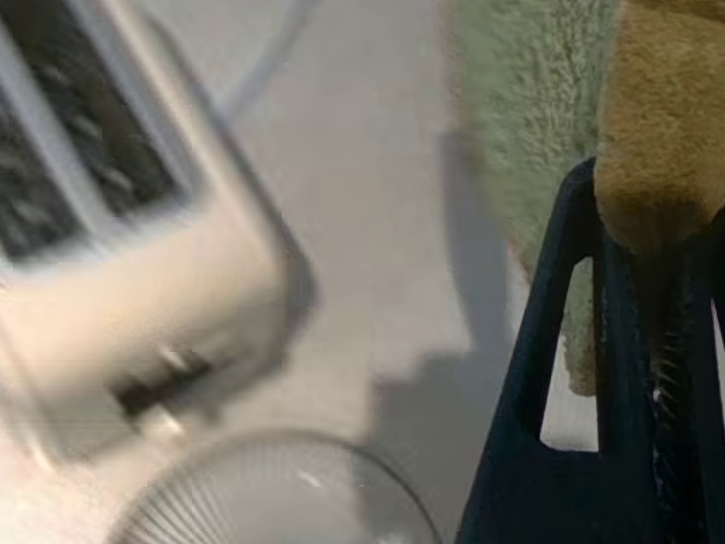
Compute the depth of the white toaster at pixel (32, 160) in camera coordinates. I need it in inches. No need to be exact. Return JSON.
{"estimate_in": 16}
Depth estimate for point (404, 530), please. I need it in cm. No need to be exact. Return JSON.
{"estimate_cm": 53}
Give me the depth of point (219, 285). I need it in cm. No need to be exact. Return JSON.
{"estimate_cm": 41}
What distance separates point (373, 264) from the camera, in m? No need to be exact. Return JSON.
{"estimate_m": 0.60}
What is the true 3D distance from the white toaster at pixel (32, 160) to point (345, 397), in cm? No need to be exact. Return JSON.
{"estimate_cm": 24}
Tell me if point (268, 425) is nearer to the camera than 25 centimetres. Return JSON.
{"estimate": false}
